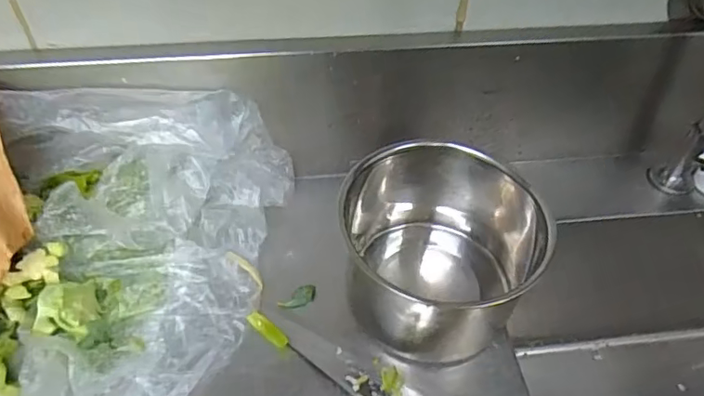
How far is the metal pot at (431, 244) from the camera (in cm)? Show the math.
Edges: (444, 141), (444, 363)
Real size ≈ 19.6 cm
Apparent size = 363 - 141 = 222 px
Focal length ≈ 540 px
Depth = focal length * real size / apparent size = 540 * 19.6 / 222 = 47.7 cm
